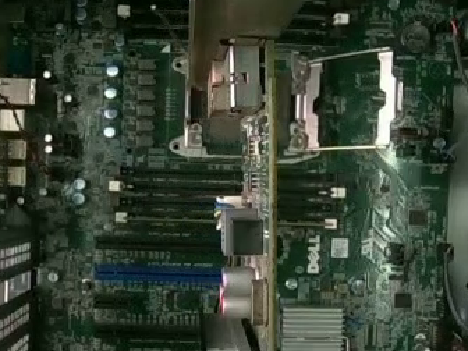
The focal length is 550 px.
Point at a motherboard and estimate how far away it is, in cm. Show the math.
Location: (128, 206)
Opposite edges: (16, 201), (447, 190)
Apparent span = sqrt((447 - 16)^2 + (201 - 190)^2) = 431 px
Physical span: about 29.6 cm
Distance from the camera = focal length * physical span / apparent span = 550 * 29.6 / 431 = 37.8 cm
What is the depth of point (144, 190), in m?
0.38
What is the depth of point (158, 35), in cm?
37.4
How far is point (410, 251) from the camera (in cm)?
38.1
